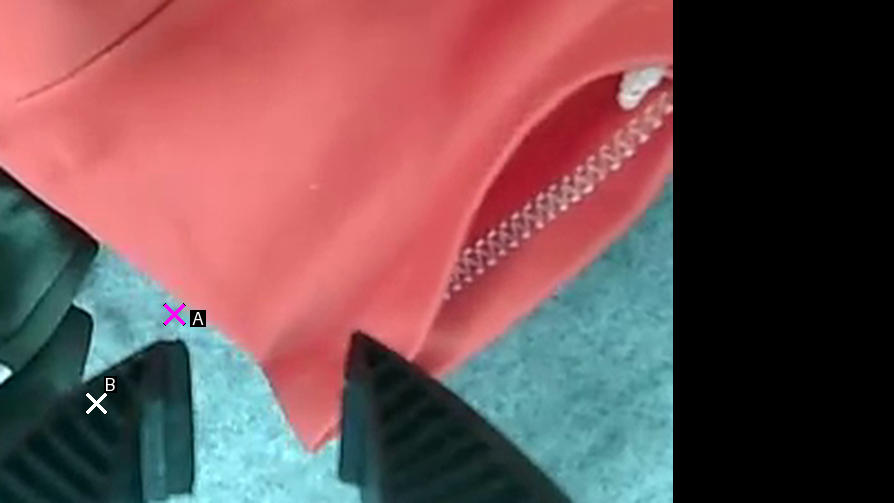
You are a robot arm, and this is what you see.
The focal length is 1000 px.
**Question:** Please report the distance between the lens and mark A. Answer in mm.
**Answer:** 203 mm

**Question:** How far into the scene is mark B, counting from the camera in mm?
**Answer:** 113 mm

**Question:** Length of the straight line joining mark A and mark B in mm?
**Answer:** 90 mm

